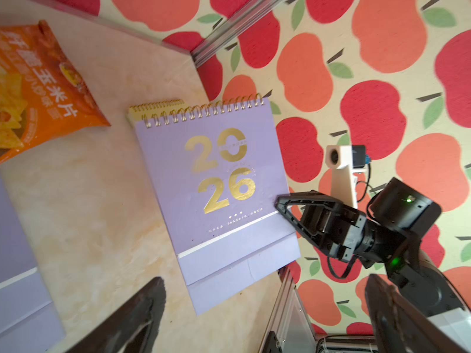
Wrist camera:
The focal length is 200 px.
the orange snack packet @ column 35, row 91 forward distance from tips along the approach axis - 6.5 inches
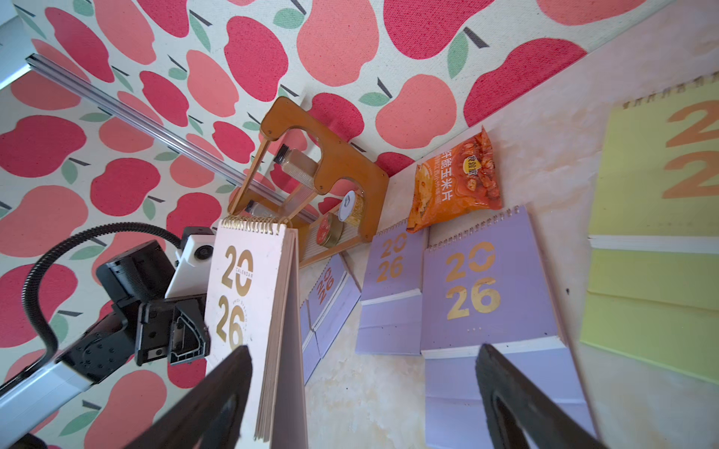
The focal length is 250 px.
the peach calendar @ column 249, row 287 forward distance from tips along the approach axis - 3.6 inches
